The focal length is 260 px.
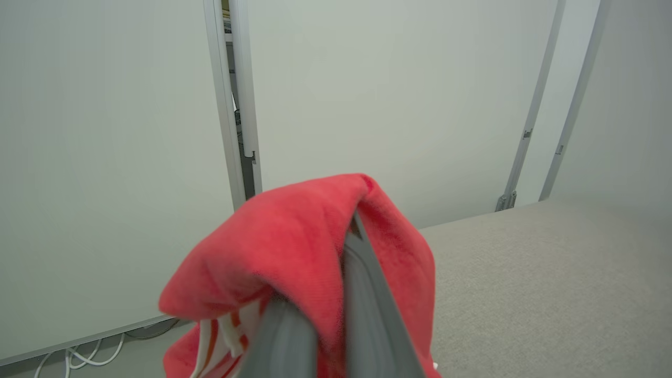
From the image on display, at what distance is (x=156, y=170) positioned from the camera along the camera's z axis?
1.755ft

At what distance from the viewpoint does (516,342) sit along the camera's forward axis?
31.0cm

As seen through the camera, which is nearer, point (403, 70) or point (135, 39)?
point (135, 39)

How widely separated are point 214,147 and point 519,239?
0.683 meters

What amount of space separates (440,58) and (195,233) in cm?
79.6

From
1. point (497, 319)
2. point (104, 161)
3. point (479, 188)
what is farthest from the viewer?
point (479, 188)

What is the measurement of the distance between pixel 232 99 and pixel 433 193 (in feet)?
2.358

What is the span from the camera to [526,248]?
49.0 cm

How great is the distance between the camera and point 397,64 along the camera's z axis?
66.1 centimetres

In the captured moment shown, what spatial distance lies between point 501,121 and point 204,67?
3.136ft

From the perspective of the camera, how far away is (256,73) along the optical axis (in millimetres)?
544

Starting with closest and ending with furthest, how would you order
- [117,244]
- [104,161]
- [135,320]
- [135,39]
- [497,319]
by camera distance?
[497,319]
[135,39]
[104,161]
[117,244]
[135,320]

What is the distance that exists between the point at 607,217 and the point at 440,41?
24.65 inches

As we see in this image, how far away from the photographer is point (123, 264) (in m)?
0.576

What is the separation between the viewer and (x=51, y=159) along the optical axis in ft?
1.472

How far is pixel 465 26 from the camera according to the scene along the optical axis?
2.267ft

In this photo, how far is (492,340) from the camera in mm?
315

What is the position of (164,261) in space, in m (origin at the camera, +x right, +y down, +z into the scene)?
(-0.416, 0.183, 0.615)

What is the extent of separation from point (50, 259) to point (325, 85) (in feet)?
2.324

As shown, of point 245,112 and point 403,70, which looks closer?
point 245,112

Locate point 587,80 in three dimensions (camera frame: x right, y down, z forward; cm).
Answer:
(80.4, -33.9, 76.8)

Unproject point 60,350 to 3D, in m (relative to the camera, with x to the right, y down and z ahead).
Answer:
(-0.733, 0.441, 0.627)
